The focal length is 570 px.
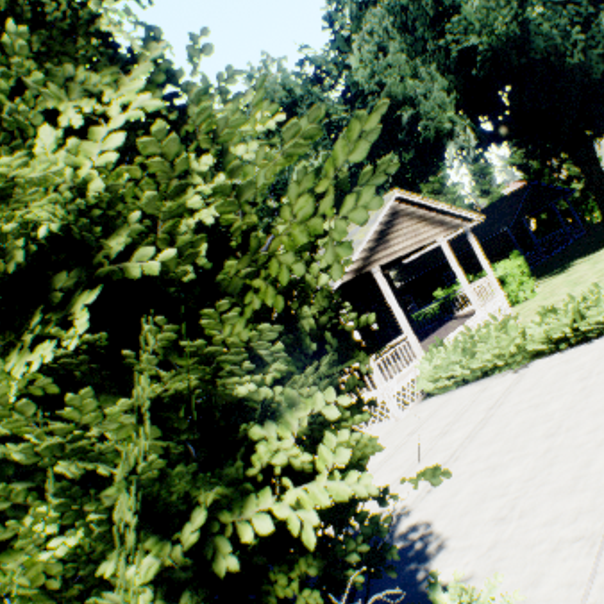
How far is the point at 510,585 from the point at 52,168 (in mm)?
6530

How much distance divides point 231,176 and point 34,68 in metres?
1.07

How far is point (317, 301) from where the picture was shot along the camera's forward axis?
3524 millimetres

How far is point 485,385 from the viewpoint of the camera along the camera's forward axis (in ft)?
51.0

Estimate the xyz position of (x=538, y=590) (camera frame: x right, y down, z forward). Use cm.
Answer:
(262, 316, 602)

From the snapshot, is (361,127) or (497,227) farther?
(497,227)

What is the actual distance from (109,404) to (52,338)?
514mm

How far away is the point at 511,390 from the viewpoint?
1363cm

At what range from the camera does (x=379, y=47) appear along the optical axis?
28329 mm

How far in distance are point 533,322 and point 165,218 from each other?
46.2ft

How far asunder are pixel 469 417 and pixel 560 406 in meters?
3.03

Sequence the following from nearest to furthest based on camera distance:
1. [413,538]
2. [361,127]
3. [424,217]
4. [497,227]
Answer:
[361,127] → [413,538] → [424,217] → [497,227]

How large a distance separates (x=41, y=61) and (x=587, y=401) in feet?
34.0

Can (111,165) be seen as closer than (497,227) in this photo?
Yes

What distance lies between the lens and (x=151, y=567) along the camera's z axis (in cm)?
258

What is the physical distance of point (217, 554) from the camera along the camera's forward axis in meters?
2.57

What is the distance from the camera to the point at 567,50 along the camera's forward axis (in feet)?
70.0

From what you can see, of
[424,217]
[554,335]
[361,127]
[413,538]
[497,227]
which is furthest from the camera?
[497,227]

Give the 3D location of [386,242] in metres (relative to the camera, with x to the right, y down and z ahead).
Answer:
(3.13, -2.14, 20.03)

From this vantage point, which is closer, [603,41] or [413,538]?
[413,538]

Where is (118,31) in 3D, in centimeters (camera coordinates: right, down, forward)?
(-95, -145, 322)

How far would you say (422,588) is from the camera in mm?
7480

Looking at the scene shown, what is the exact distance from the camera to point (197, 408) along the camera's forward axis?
8.93ft
